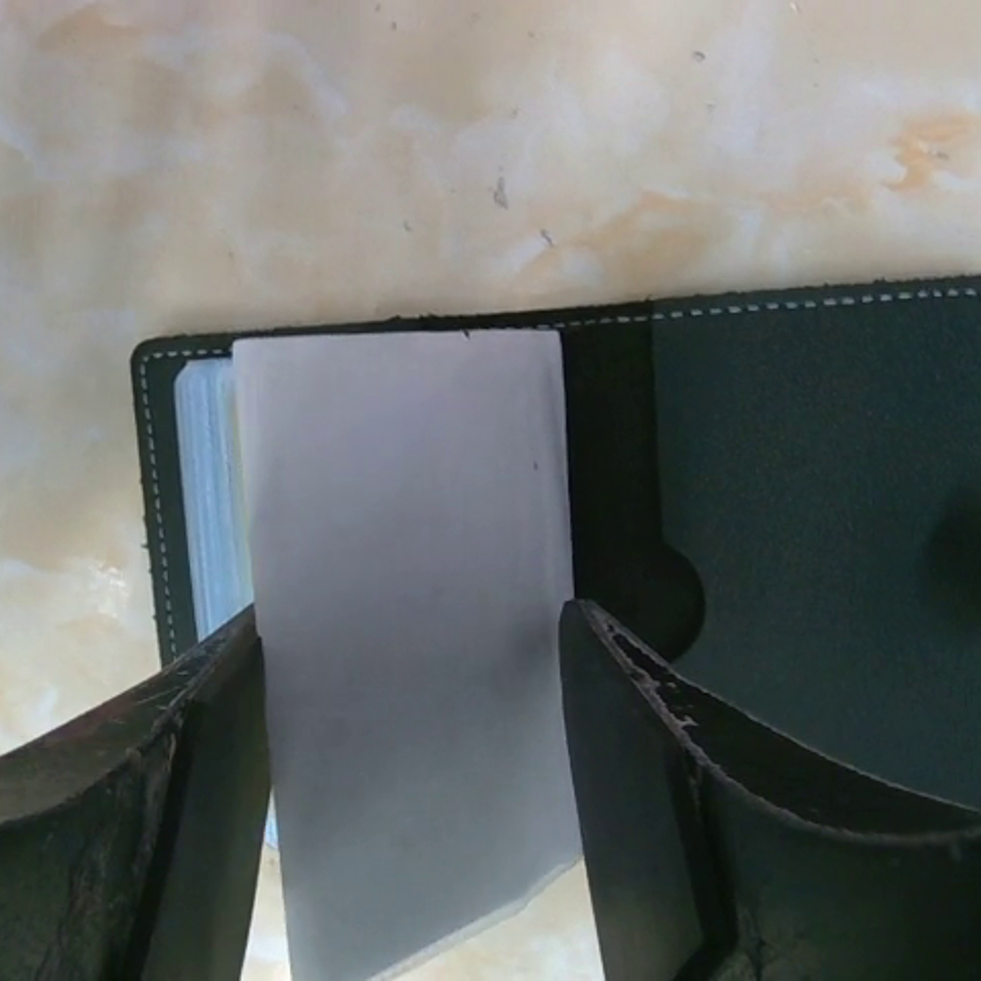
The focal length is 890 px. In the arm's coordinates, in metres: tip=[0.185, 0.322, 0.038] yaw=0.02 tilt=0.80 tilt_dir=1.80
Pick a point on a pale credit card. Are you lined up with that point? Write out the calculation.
Pale credit card: pixel (405, 511)
Going straight down, the gripper lands at: (422, 618)
Error right in the image ≈ 0.000 m
Error up in the image ≈ 0.020 m
Image right, in the arm's axes = (cos(yaw), sin(yaw)) = (cos(0.02), sin(0.02)) = (1.000, 0.020)
Image up, in the arm's axes = (-sin(yaw), cos(yaw)) = (-0.020, 1.000)
Move = error right × image right + error up × image up = 0.000 × (1.000, 0.020) + 0.020 × (-0.020, 1.000) = (0.000, 0.020) m
New position = tip + move = (0.185, 0.322) + (0.000, 0.020) = (0.185, 0.342) m
Length of the move = √(0.000² + 0.020²) = 0.02000 m
Lined up (within 0.02 m)? 0.02000 ≥ 0.02, so no
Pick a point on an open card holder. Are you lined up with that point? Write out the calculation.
Open card holder: pixel (828, 532)
Going straight down, the gripper lands at: (422, 618)
Error right in the image ≈ 0.066 m
Error up in the image ≈ 0.016 m
Image right, in the arm's axes = (cos(yaw), sin(yaw)) = (cos(0.02), sin(0.02)) = (1.000, 0.020)
Image up, in the arm's axes = (-sin(yaw), cos(yaw)) = (-0.020, 1.000)
Move = error right × image right + error up × image up = 0.066 × (1.000, 0.020) + 0.016 × (-0.020, 1.000) = (0.066, 0.017) m
New position = tip + move = (0.185, 0.322) + (0.066, 0.017) = (0.251, 0.339) m
Length of the move = √(0.066² + 0.017²) = 0.068 m
Lined up (within 0.02 m)? 0.068 ≥ 0.02, so no
